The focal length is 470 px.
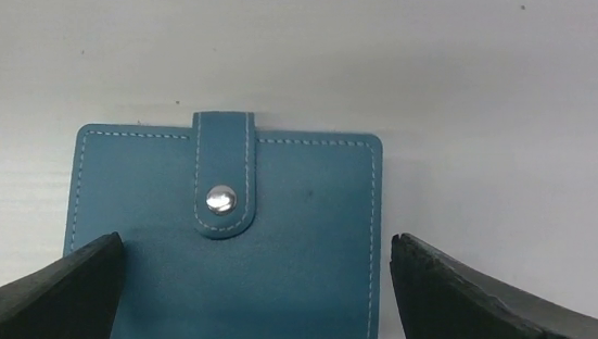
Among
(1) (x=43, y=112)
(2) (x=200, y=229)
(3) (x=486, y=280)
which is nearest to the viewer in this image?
(3) (x=486, y=280)

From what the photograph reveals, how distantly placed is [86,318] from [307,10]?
139 millimetres

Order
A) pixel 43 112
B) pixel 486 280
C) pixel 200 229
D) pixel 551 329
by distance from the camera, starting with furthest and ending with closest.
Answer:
pixel 43 112 > pixel 200 229 > pixel 486 280 > pixel 551 329

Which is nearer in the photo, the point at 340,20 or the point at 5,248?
the point at 5,248

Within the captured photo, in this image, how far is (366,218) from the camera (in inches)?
6.26

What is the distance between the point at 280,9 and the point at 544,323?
0.148 metres

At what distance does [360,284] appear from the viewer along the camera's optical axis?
0.153 meters

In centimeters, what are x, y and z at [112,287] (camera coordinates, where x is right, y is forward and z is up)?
(-5.4, 13.0, -3.4)

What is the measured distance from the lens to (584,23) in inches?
7.81

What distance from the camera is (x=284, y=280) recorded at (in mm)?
151

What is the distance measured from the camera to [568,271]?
0.178 m

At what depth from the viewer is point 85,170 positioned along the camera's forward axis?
157mm

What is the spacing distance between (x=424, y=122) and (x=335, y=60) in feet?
0.136

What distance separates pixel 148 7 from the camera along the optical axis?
0.603 ft

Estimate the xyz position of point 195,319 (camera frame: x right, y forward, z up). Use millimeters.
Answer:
(-33, 146, -48)

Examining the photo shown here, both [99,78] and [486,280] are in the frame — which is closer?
[486,280]

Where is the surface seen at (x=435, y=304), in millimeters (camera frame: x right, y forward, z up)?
(32, 113, -32)

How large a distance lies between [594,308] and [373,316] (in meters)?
0.086

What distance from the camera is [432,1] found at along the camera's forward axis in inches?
7.66

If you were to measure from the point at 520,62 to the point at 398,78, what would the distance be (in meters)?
0.049

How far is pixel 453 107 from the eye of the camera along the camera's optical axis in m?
0.186

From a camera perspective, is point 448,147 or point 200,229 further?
point 448,147

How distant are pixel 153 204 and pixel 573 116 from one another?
16.2 centimetres
